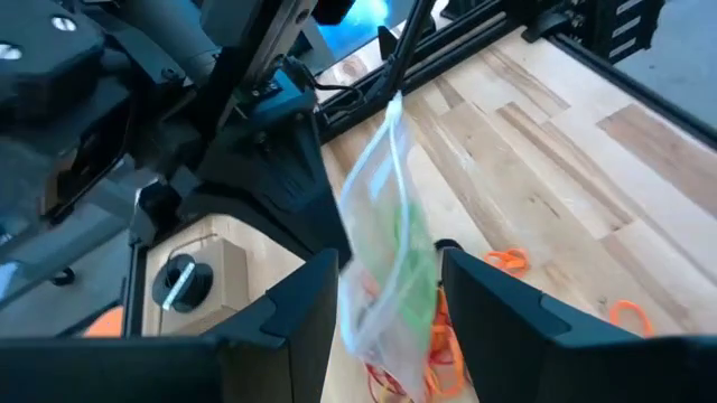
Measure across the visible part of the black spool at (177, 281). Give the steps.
Actual size ≈ 6.8 cm
Endpoints: (159, 272), (206, 296)
Size in pixels = √((206 - 159)² + (296 - 272)²) = 53 px
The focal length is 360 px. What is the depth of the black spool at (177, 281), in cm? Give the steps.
Distance from the camera = focal length × actual size / size in pixels = 360 × 6.8 / 53 = 46.2 cm
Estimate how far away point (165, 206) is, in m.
0.200
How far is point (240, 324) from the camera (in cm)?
6.1
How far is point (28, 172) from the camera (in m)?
0.109
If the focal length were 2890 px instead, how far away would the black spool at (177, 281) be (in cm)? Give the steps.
Distance from the camera = focal length × actual size / size in pixels = 2890 × 6.8 / 53 = 370.8 cm
